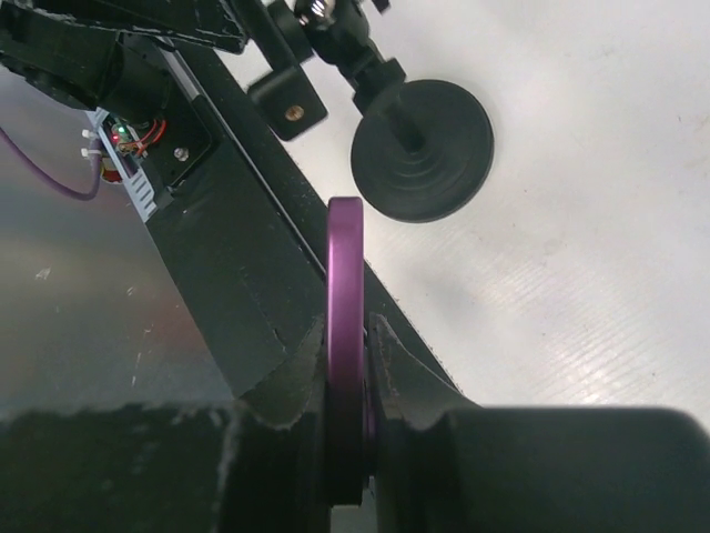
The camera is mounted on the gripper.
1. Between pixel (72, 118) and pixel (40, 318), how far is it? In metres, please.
0.237
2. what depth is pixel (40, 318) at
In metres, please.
0.488
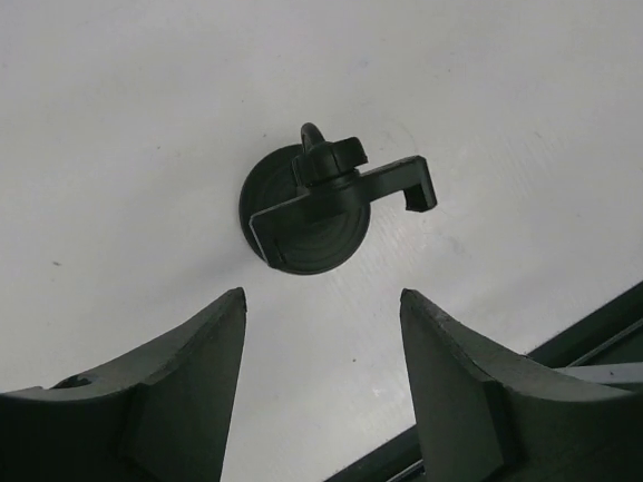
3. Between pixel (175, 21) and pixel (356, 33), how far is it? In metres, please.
0.158
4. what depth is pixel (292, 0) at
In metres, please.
0.390
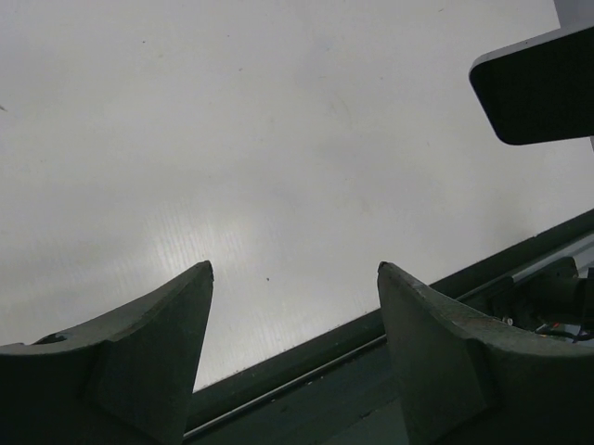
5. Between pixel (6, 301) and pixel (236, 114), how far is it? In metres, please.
0.245
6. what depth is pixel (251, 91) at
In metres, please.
0.366
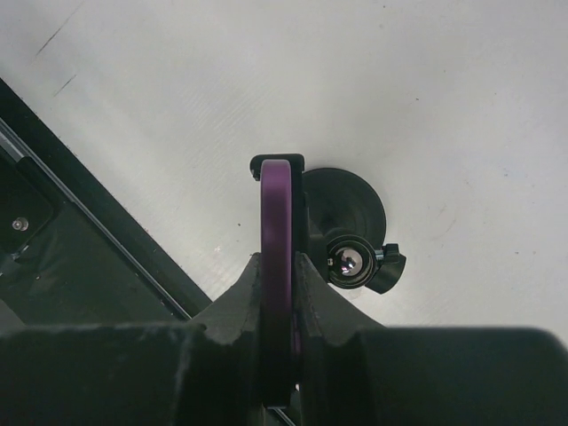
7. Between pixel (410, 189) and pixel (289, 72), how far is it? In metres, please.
0.162
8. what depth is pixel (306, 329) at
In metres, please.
0.073
